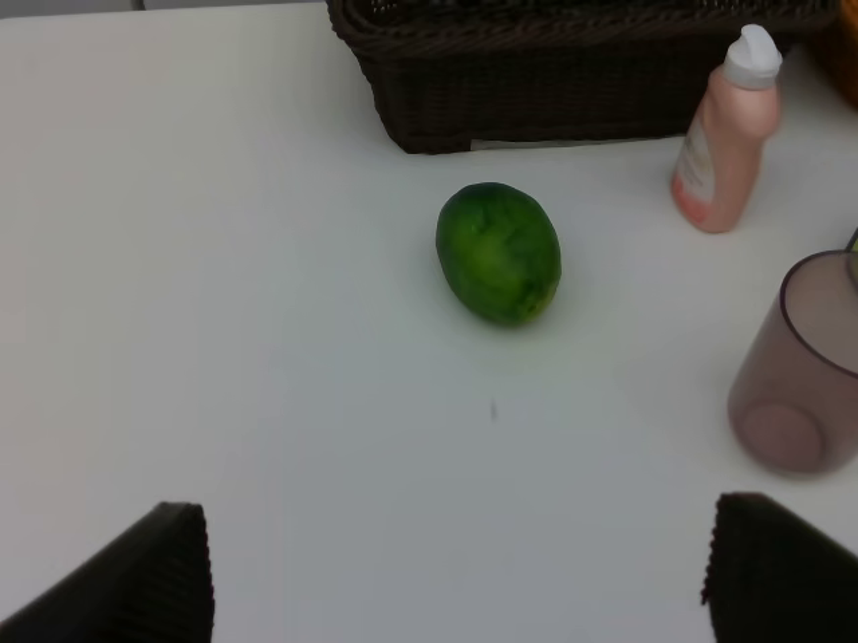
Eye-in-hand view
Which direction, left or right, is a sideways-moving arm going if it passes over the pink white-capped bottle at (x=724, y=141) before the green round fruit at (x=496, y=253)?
left
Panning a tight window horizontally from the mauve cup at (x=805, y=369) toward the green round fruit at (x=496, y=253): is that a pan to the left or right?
left
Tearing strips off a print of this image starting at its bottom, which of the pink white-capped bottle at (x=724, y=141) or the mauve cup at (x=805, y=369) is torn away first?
the mauve cup
